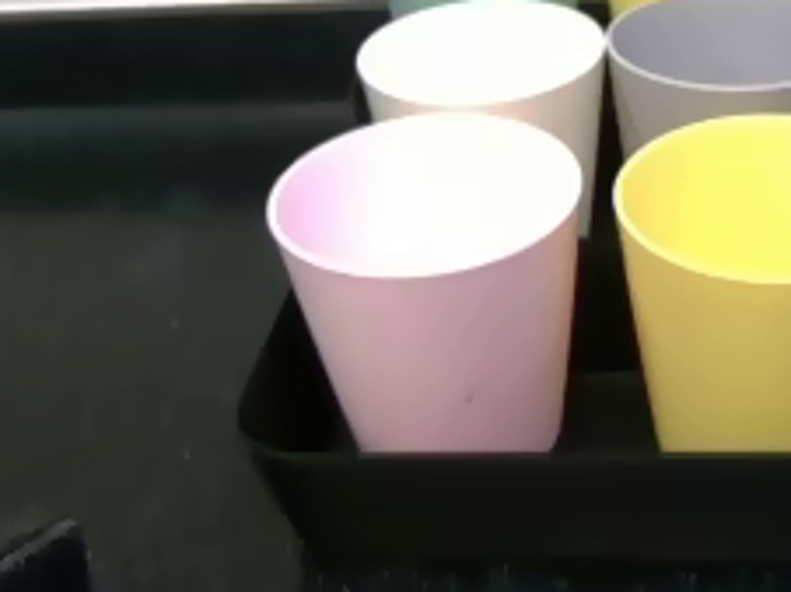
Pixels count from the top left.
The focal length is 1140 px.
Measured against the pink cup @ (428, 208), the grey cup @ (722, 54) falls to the right in the image.
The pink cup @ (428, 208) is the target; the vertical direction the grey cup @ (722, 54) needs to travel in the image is down.
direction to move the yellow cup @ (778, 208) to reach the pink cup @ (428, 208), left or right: left
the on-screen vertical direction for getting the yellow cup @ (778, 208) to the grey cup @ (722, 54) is up
